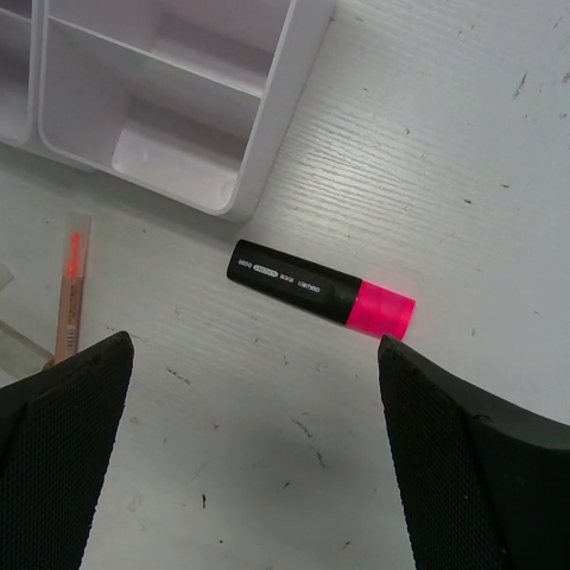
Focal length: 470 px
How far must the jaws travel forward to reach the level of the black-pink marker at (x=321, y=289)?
8 centimeters

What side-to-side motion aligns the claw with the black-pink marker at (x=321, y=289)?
3 centimeters to the right

